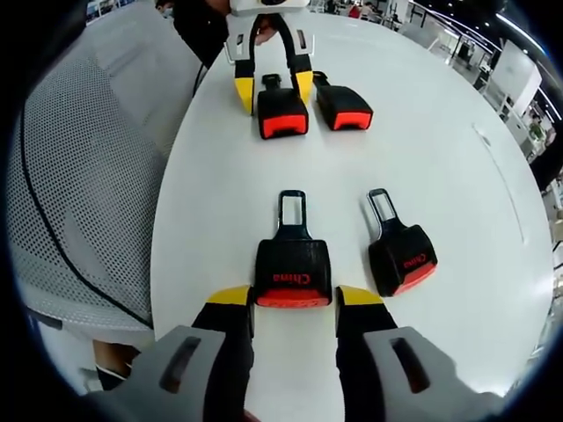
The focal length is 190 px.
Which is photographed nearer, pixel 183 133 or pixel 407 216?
pixel 407 216

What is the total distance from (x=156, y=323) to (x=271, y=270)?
12.1cm

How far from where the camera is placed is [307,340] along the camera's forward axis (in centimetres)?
11.1

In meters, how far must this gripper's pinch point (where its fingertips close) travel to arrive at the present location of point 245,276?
0.038

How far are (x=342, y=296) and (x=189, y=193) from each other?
0.155m

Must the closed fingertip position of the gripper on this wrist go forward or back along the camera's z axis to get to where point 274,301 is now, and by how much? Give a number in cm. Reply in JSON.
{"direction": "back", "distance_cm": 2.2}

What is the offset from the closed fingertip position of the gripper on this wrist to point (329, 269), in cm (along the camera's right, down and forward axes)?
(2.3, -2.3, -1.1)

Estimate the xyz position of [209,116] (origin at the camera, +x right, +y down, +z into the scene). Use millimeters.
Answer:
(-103, -123, 207)

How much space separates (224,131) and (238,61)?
0.085 m

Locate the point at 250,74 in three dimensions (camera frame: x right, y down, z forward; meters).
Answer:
(-0.042, -0.148, 0.161)

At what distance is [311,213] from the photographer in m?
0.152

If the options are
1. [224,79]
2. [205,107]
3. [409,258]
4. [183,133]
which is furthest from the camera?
[224,79]

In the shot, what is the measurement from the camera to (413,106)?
0.762 feet

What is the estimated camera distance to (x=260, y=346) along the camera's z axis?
0.109 meters

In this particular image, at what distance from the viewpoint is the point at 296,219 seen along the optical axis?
14.8 centimetres

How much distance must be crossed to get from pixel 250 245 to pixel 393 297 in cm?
12.4

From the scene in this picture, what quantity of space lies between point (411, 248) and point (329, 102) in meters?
0.164

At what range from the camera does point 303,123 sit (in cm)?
17.2

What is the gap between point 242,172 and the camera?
169 millimetres

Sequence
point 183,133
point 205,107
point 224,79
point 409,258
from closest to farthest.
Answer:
point 409,258 < point 183,133 < point 205,107 < point 224,79

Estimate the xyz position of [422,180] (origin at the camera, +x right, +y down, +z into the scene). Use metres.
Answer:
(0.150, -0.033, 0.168)

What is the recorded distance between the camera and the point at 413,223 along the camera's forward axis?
14.8 centimetres

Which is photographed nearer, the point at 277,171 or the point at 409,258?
the point at 409,258

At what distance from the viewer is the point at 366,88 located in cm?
24.2

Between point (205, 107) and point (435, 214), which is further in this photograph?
point (205, 107)

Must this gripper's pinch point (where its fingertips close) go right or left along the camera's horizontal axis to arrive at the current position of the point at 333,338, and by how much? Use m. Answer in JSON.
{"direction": "right", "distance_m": 0.030}

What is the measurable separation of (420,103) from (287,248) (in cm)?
35.6
